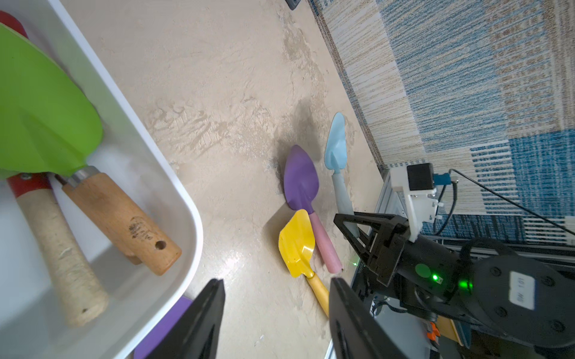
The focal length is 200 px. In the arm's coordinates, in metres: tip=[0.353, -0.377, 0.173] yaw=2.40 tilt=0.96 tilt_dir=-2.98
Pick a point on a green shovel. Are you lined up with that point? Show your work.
Green shovel: at (40, 102)
Where the gripper would land if lowered straight down: (202, 261)
Error right in the image ≈ -0.110 m
Error up in the image ≈ 0.105 m
Image right, in the arm's axes = (cos(yaw), sin(yaw)) = (cos(2.40), sin(2.40)) = (-0.737, 0.675)
Image up, in the arm's axes = (-sin(yaw), cos(yaw)) = (-0.675, -0.737)
Move = error right × image right + error up × image up = -0.110 × (-0.737, 0.675) + 0.105 × (-0.675, -0.737) = (0.010, -0.152) m
New position = tip + move = (0.353, -0.377) + (0.010, -0.152) = (0.363, -0.529) m
Length of the move = √(0.010² + (-0.152)²) = 0.152 m
Lined up (within 0.02 m)? 0.152 ≥ 0.02, so no
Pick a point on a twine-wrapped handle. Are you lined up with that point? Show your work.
Twine-wrapped handle: at (59, 248)
Where the gripper would land if lowered straight down: (202, 261)
Error right in the image ≈ -0.086 m
Error up in the image ≈ 0.014 m
Image right, in the arm's axes = (cos(yaw), sin(yaw)) = (cos(2.40), sin(2.40)) = (-0.737, 0.675)
Image up, in the arm's axes = (-sin(yaw), cos(yaw)) = (-0.675, -0.737)
Move = error right × image right + error up × image up = -0.086 × (-0.737, 0.675) + 0.014 × (-0.675, -0.737) = (0.054, -0.068) m
New position = tip + move = (0.353, -0.377) + (0.054, -0.068) = (0.407, -0.445) m
Length of the move = √(0.054² + (-0.068)²) = 0.087 m
Lined up (within 0.02 m)? 0.087 ≥ 0.02, so no
